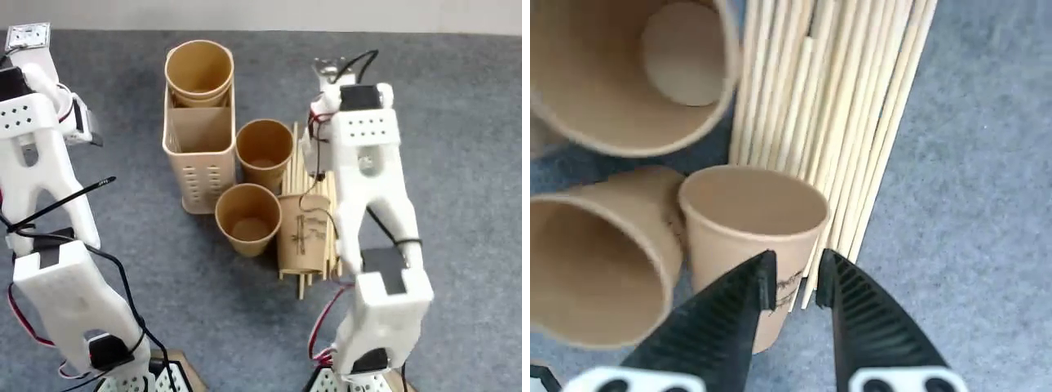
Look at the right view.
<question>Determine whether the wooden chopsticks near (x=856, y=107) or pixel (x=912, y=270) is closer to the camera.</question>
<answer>Closer: the wooden chopsticks near (x=856, y=107)</answer>
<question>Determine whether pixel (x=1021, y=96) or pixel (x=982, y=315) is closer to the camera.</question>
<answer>Closer: pixel (x=1021, y=96)</answer>
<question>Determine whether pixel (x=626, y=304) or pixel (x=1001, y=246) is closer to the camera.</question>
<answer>Closer: pixel (x=626, y=304)</answer>
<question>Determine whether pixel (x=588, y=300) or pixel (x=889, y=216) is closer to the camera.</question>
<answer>Closer: pixel (x=588, y=300)</answer>
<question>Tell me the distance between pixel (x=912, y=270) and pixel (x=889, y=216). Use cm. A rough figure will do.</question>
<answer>approx 4 centimeters</answer>
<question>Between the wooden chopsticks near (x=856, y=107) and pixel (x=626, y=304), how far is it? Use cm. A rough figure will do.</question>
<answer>roughly 16 centimeters</answer>
